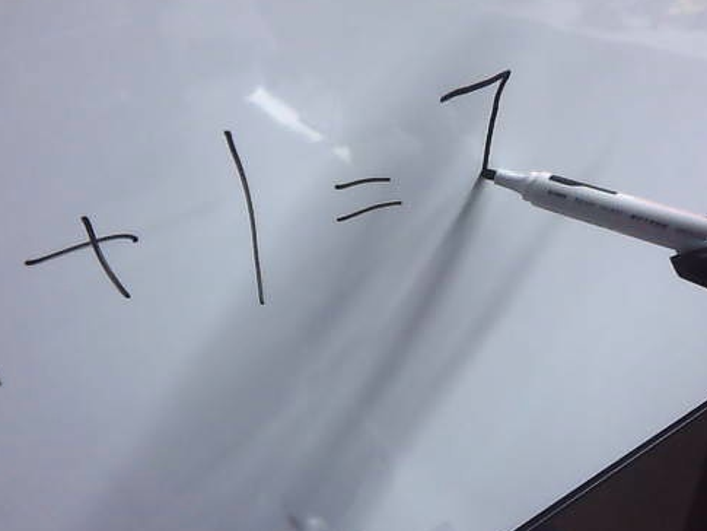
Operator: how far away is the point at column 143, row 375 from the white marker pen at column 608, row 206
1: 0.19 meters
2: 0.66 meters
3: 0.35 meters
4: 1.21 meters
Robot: 1
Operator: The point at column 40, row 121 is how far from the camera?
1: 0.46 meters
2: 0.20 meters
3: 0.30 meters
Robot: 2
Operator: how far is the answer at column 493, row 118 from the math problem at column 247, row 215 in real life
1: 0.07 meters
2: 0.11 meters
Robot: 2
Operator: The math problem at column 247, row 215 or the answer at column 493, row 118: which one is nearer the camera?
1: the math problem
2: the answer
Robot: 1
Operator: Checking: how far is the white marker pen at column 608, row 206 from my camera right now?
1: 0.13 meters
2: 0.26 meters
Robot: 2
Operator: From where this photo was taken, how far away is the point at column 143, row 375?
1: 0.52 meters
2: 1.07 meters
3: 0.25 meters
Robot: 3
